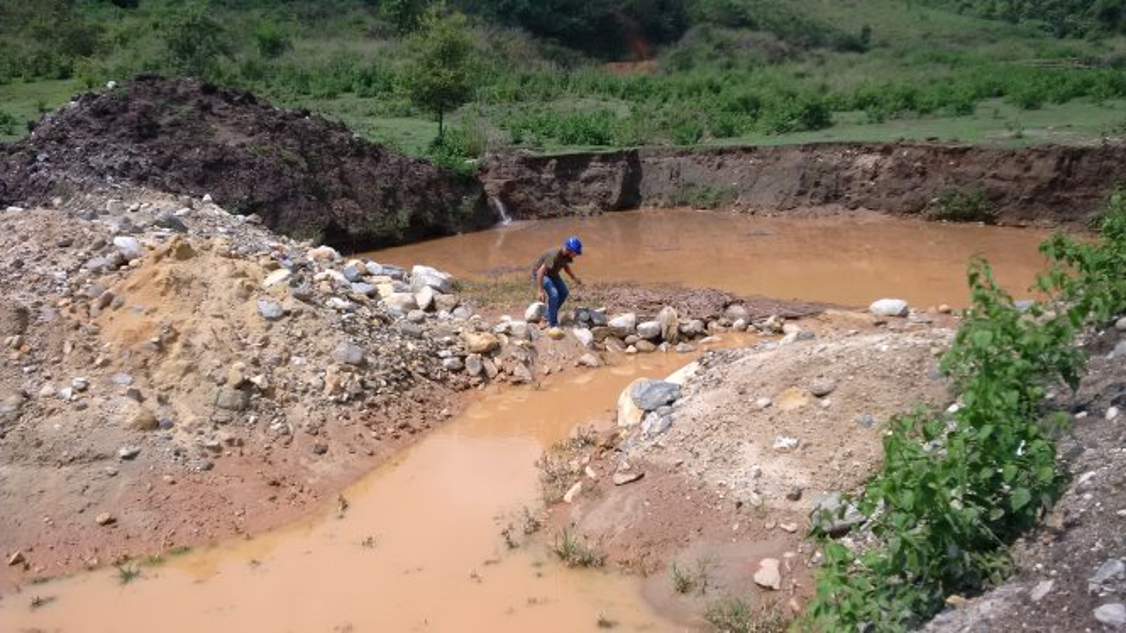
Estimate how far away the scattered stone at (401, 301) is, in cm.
1037.5
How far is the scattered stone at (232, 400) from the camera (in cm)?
800.8
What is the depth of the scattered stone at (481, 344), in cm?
982.8
